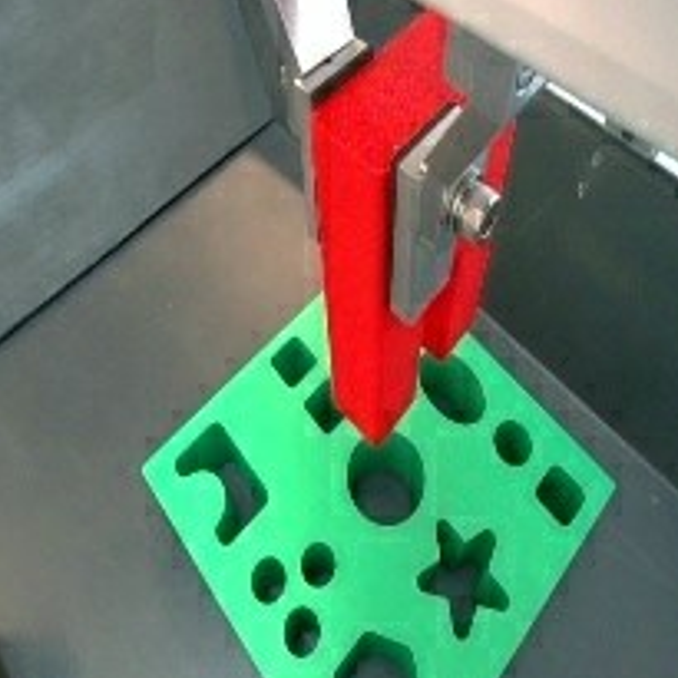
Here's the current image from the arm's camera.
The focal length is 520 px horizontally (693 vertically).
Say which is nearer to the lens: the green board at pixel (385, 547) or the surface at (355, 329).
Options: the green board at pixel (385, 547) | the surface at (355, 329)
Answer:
the surface at (355, 329)
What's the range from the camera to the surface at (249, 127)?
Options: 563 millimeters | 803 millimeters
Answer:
563 millimeters
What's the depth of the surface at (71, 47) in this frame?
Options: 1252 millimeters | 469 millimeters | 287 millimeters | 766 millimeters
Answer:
469 millimeters
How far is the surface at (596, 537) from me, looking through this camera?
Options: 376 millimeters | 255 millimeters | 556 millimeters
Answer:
376 millimeters
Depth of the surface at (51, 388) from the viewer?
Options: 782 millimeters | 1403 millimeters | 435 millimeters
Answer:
435 millimeters
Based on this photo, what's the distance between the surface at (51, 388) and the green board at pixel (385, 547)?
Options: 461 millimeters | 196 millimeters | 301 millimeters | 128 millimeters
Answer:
301 millimeters
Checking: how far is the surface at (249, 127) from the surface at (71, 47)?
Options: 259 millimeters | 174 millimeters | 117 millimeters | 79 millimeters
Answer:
174 millimeters
